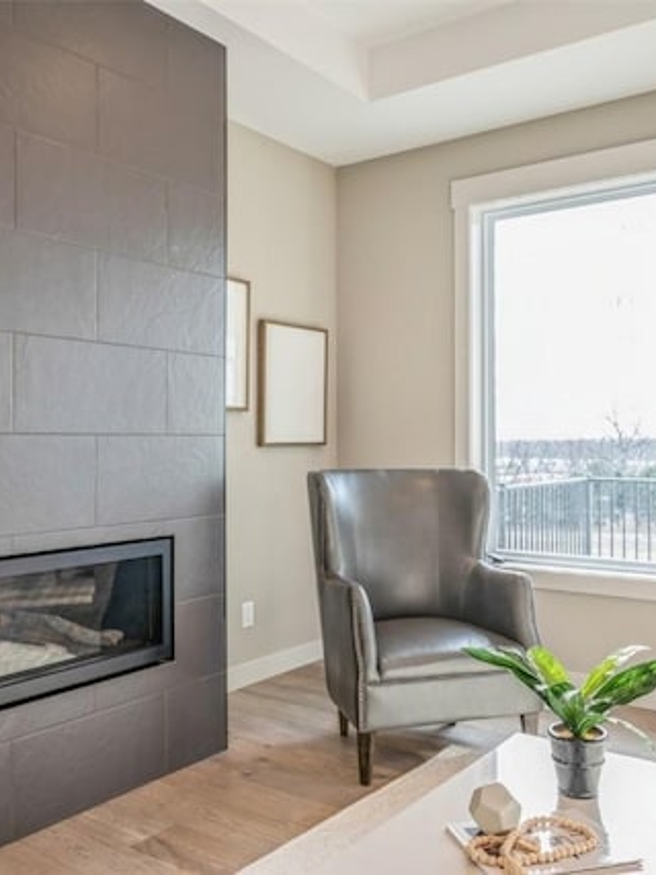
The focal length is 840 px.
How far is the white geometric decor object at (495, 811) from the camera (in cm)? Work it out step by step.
Edges: (495, 781), (495, 834)
Actual size ≈ 10.1 cm
Size in the image = 834 - 781 = 53 px
Distance from the camera = focal length * actual size / size in the image = 840 * 10.1 / 53 = 160.1 cm
